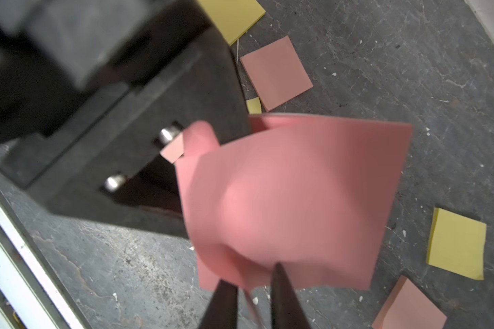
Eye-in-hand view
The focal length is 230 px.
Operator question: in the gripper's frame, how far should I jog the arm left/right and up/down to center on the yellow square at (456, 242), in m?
0.287 m right, 0.180 m down
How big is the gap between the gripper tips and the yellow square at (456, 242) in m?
0.382 m
